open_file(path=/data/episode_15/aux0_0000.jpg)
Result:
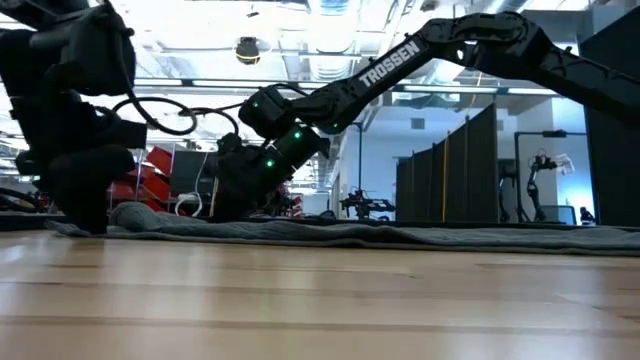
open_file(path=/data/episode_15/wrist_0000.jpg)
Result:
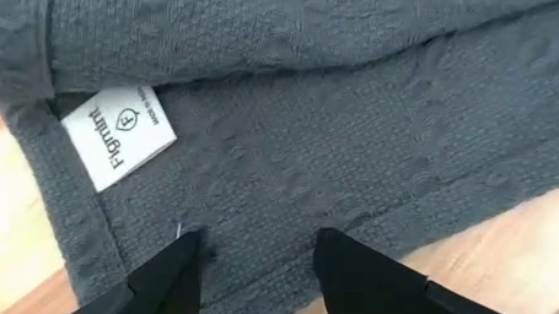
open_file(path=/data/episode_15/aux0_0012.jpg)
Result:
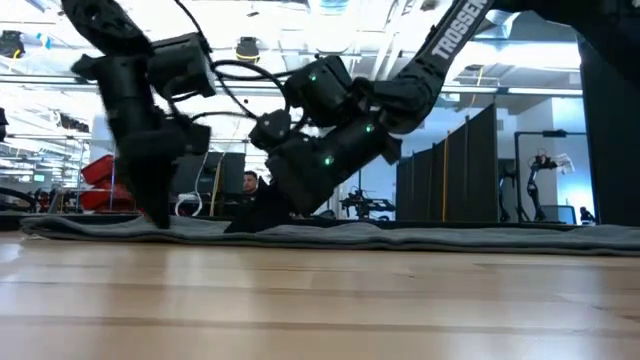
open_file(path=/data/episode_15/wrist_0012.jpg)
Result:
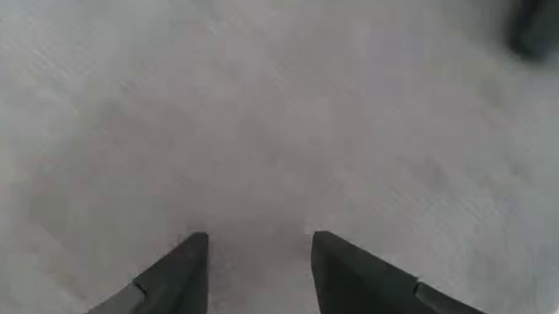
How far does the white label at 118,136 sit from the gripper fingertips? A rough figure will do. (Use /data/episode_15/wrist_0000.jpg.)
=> The gap from the gripper tips to the white label at 118,136 is around 6 cm.
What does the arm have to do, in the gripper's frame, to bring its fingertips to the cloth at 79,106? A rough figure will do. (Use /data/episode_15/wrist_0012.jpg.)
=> Expressed in the hand's own frame, the displacement to the cloth at 79,106 is 6 cm left, 4 cm up and 2 cm forward.
